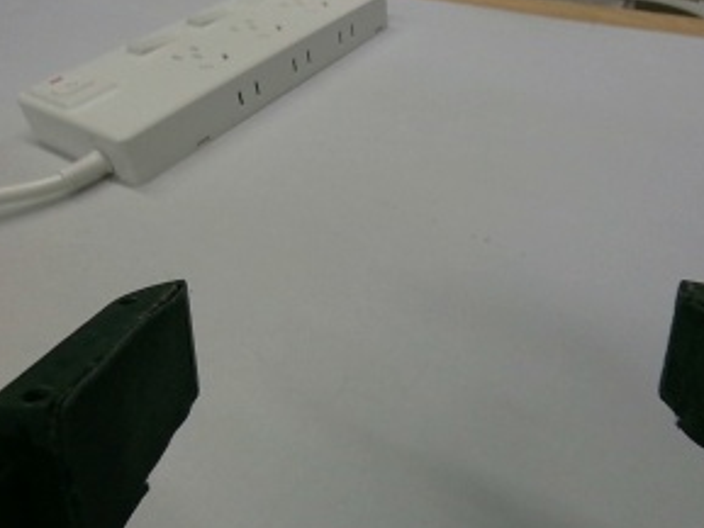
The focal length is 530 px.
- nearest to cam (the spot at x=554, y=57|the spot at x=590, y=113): The spot at x=590, y=113.
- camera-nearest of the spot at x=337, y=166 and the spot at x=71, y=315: The spot at x=71, y=315.
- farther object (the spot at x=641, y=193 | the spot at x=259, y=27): The spot at x=259, y=27.
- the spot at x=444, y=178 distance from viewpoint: 23.3 centimetres.
